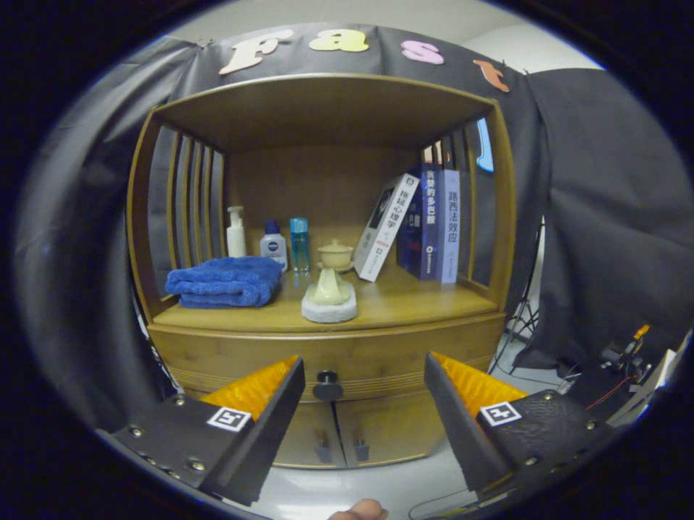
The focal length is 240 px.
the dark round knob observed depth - 24 centimeters.
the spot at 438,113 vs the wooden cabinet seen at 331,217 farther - The wooden cabinet seen at 331,217.
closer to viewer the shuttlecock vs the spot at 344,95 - Not in view.
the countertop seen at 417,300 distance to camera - 36 centimeters.
